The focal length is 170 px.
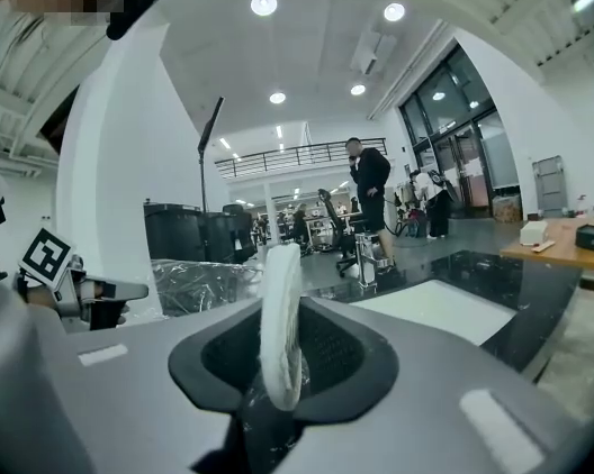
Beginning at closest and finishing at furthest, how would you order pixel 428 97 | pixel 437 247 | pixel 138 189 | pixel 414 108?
pixel 138 189 < pixel 437 247 < pixel 428 97 < pixel 414 108

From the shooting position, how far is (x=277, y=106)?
5039 millimetres

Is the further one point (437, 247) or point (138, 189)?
point (437, 247)

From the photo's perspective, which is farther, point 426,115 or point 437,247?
point 426,115

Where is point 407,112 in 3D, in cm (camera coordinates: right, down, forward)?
(401.4, -422.8, 447.6)

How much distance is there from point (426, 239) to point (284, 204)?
4775 millimetres

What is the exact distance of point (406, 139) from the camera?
484.7cm

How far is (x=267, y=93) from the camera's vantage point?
4394 mm

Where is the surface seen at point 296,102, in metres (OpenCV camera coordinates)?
(0.039, -4.841, 5.033)

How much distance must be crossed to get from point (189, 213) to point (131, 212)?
643 mm

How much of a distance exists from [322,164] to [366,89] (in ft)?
10.73

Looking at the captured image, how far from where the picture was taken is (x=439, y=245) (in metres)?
2.52

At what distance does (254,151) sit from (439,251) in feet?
21.24

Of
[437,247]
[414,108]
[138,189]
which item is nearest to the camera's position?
[138,189]

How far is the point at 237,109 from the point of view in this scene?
4.79 metres

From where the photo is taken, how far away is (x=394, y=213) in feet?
20.18

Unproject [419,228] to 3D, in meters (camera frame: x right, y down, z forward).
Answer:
(2.595, -0.120, 3.221)

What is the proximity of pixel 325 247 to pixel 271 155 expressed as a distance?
4.50 metres

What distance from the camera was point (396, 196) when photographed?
19.590ft

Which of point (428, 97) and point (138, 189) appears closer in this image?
point (138, 189)

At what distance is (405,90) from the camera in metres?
3.76

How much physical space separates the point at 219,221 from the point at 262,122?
5.83 m

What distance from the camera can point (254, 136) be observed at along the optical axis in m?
5.75
